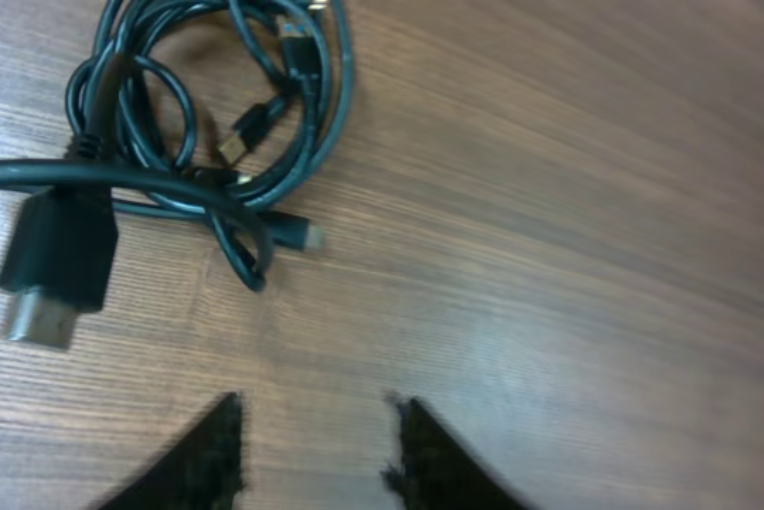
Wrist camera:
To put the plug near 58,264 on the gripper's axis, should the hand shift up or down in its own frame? For pointing at the plug near 58,264, the required vertical shift in the gripper's own frame is up.
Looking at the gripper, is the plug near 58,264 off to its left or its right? To line up with the plug near 58,264, the gripper must shift left.
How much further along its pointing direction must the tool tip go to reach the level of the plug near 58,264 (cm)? The along-axis distance from the fingertips to the plug near 58,264 works out to 1.3 cm.
